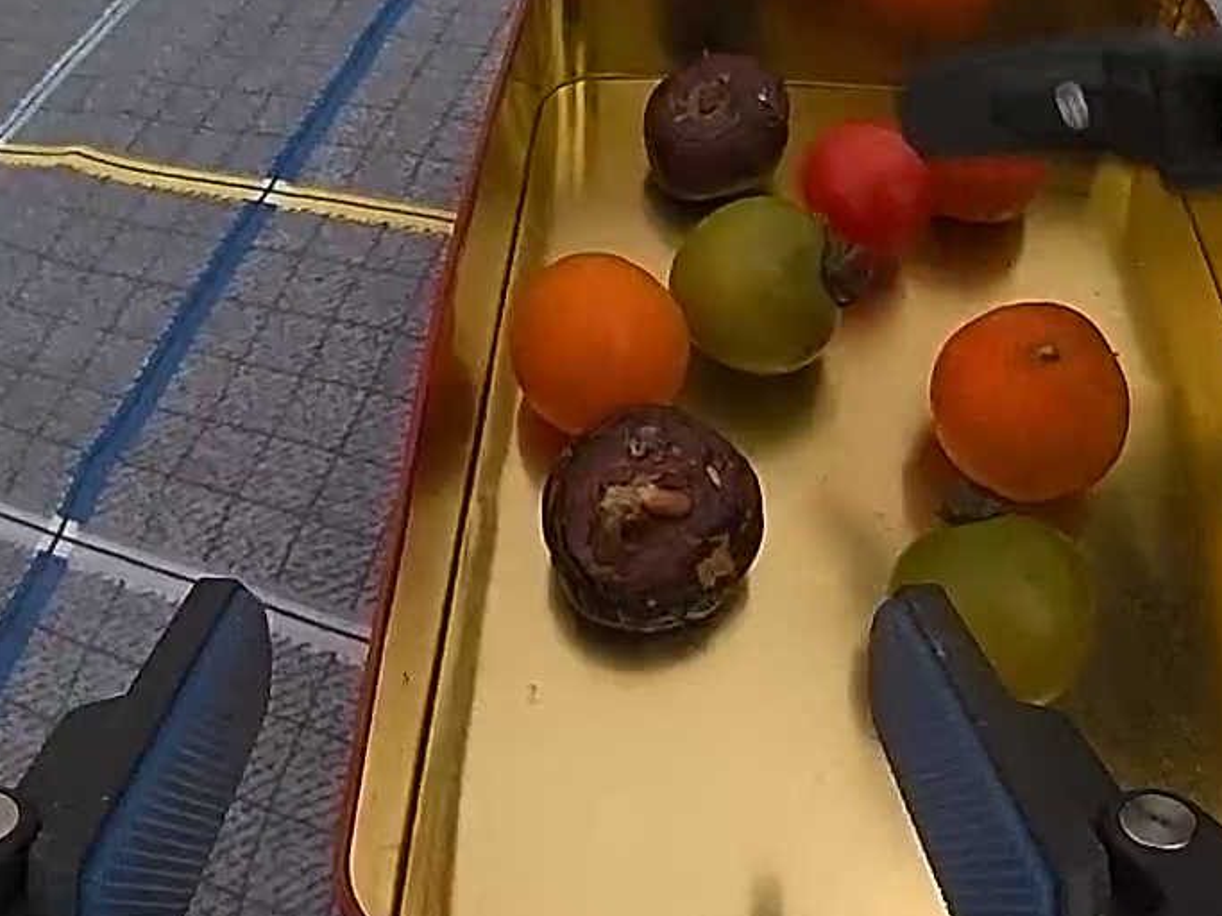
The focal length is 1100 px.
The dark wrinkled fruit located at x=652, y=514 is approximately 3.8 centimeters in width.
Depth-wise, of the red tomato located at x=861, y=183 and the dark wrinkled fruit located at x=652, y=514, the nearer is the dark wrinkled fruit.
